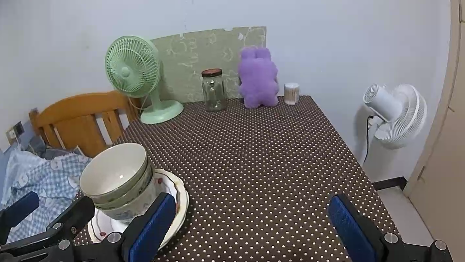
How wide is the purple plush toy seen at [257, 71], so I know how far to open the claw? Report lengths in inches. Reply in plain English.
From the image, the width of the purple plush toy seen at [257, 71] is estimated at 5.0 inches.
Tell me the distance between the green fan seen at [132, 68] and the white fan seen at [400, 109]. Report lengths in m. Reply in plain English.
The white fan seen at [400, 109] lies at a distance from the green fan seen at [132, 68] of about 0.957 metres.
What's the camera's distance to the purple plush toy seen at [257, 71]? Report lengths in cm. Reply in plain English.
The purple plush toy seen at [257, 71] sits 66.2 centimetres from the camera.
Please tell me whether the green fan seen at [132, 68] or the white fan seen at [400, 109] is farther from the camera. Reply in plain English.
In terms of distance to the camera, between the green fan seen at [132, 68] and the white fan seen at [400, 109] the larger belongs to the white fan.
